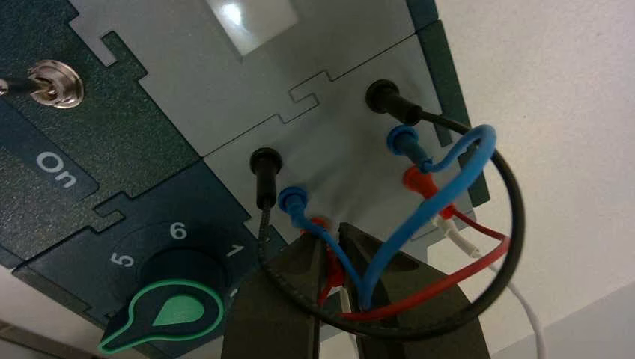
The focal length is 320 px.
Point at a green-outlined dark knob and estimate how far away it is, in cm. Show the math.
Pixel: (178, 313)
Edges: (152, 257), (167, 339)
Size in the image = √((167 − 152)² + (339 − 257)²) = 83 px
Real size ≈ 4.1 cm
Depth = focal length × real size ÷ size in the image = 320 × 4.1 ÷ 83 = 15.8 cm
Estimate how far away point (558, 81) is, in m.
0.236
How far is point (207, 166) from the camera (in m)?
0.136
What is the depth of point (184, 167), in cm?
13.4
